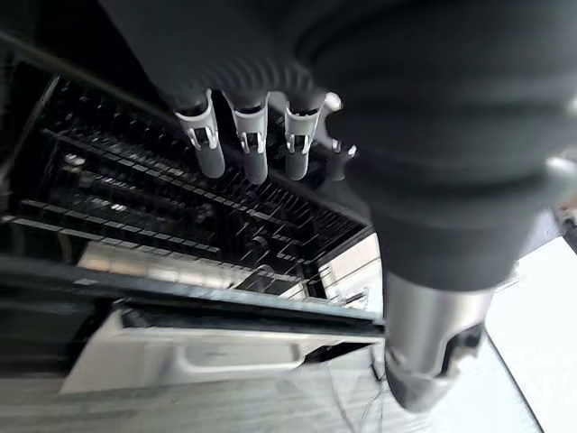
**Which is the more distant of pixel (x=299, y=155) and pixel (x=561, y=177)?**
Pixel (x=299, y=155)

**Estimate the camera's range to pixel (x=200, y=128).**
Around 5 inches

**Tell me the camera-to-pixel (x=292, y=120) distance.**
Around 6 inches

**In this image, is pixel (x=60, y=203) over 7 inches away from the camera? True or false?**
True

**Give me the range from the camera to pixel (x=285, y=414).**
Around 36 inches

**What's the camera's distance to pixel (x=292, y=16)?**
Around 2 inches

